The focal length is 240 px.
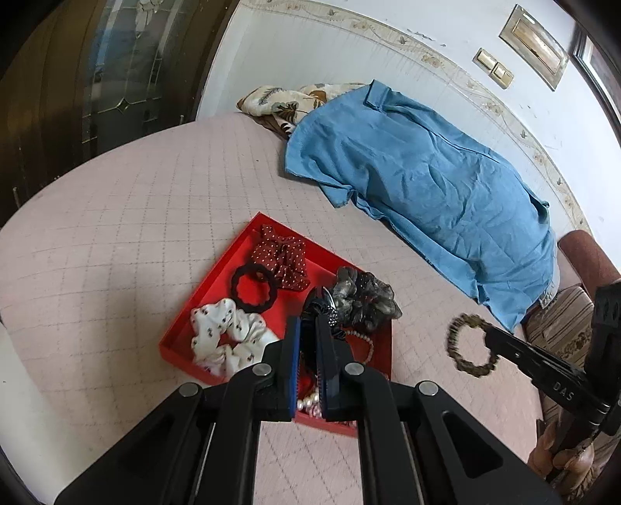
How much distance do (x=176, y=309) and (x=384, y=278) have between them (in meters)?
0.354

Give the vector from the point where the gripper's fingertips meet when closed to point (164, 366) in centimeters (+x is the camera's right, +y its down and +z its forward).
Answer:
(-13.3, 6.4, 4.6)

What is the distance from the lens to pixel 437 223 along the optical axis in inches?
22.18

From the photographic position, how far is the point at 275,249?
31.3cm

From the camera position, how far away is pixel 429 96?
63.8cm

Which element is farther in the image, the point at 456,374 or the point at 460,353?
the point at 460,353

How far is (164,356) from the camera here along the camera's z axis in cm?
17.2

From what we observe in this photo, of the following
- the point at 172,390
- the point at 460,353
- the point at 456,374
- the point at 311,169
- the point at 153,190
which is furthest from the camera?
the point at 311,169

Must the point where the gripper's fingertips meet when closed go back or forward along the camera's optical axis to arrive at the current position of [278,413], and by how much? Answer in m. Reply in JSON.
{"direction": "back", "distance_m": 0.064}

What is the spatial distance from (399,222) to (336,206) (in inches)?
7.54

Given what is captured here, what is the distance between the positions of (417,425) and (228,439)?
0.057 m

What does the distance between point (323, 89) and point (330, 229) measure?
0.544m

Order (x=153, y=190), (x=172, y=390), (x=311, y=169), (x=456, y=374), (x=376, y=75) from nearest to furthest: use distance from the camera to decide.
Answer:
(x=172, y=390), (x=153, y=190), (x=456, y=374), (x=311, y=169), (x=376, y=75)

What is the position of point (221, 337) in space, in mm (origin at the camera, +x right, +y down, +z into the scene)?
(-82, 72, 206)

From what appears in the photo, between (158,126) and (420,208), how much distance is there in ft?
3.322

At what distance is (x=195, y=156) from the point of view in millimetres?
429

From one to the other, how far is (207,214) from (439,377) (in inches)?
18.12

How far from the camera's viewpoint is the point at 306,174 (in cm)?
53.4

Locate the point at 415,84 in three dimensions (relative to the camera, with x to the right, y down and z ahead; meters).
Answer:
(0.389, -0.639, 0.630)

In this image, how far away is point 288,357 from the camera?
0.086m

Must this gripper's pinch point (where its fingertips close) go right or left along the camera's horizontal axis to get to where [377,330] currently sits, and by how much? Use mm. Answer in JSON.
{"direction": "right", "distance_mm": 97}

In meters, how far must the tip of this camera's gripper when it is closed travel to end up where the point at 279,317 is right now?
0.150

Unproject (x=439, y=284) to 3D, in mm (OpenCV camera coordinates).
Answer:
(318, 59, 519)

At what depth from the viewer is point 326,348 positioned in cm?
9.0

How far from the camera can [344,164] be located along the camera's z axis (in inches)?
21.92

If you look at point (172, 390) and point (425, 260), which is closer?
point (172, 390)

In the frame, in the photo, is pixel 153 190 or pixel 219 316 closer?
pixel 219 316
